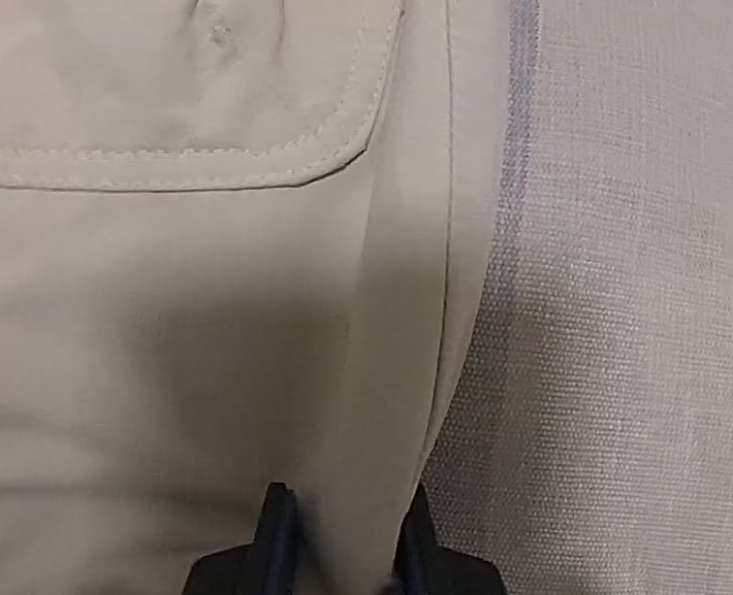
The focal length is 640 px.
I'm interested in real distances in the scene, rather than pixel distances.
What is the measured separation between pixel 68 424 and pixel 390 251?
0.06 metres

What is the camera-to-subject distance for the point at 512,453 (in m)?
0.12

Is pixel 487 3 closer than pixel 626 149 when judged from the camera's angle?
Yes

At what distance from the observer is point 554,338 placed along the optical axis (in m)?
0.12

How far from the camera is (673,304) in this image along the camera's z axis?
0.396 ft

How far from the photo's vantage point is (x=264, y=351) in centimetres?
10.0

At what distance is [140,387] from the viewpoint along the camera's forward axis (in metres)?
0.10

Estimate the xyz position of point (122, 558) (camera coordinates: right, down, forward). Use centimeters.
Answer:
(-4.0, 4.2, 9.3)

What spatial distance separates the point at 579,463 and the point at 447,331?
0.149ft

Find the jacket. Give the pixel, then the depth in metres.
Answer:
(4, 297), 0.095 metres

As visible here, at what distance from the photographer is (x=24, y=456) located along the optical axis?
0.305 ft

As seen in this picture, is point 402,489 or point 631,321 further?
point 631,321

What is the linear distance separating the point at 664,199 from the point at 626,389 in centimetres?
4.0

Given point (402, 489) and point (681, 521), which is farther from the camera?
point (681, 521)

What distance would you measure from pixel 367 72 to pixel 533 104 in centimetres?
3.8

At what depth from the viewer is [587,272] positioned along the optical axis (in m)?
0.12

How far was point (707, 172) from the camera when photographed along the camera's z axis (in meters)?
0.12

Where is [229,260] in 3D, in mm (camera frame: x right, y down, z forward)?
(-21, -6, 99)
